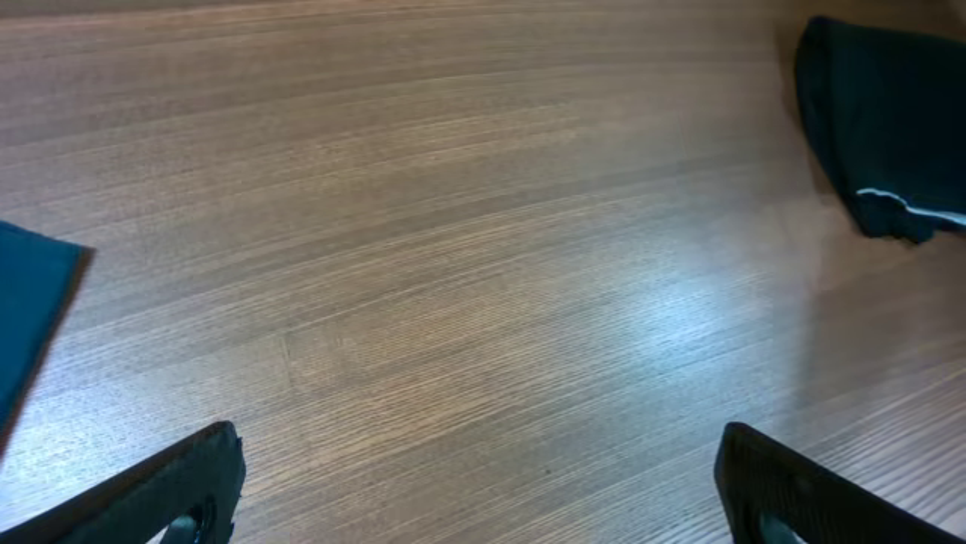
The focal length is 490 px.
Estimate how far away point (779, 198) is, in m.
0.499
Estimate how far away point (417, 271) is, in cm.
38.2
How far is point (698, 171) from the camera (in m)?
0.481
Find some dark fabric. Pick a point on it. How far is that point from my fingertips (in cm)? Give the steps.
Where the fingertips would meet: pixel (479, 446), depth ≈ 9.5 cm
Dark fabric: pixel (880, 77), depth ≈ 52.2 cm
Ahead = object depth - fingertip depth = 52.2 - 9.5 = 42.7 cm
Right of the fingertips ≈ 42.8 cm
Down from the fingertips ≈ -24.4 cm
Distance = sqrt(ahead^2 + right^2 + down^2) = sqrt(42.7^2 + 42.8^2 + (-24.4)^2) = 65.2 cm
